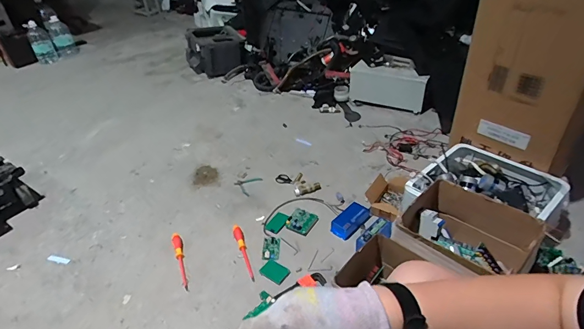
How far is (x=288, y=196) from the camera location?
1.539m

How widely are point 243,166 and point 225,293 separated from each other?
68.7cm

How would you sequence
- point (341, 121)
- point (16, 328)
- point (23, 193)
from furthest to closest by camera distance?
1. point (341, 121)
2. point (23, 193)
3. point (16, 328)

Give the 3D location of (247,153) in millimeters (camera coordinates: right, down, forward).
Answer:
(-222, -57, 1827)

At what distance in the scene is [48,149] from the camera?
1953 millimetres

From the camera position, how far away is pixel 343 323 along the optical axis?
355mm

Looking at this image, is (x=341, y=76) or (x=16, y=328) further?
(x=341, y=76)

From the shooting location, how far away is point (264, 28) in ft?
7.752

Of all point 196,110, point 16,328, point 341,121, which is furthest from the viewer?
point 196,110

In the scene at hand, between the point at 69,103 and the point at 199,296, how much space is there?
1880 mm

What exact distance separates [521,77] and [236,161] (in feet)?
3.990

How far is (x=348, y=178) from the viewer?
1.616m

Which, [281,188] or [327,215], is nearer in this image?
[327,215]

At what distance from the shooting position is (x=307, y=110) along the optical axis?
204.3 cm

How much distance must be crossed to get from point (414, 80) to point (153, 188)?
4.499ft

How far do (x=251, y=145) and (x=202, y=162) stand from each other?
0.259 metres

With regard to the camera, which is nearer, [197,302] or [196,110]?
[197,302]

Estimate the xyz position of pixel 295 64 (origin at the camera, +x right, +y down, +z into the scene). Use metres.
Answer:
(0.022, -0.622, 2.269)

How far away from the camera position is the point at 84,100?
2.402 m

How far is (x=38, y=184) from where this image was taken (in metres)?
1.733

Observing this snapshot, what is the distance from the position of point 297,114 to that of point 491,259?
128.8 centimetres

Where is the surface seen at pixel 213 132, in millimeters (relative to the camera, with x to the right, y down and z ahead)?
(-433, -176, 1997)

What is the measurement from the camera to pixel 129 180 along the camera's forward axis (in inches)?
67.17
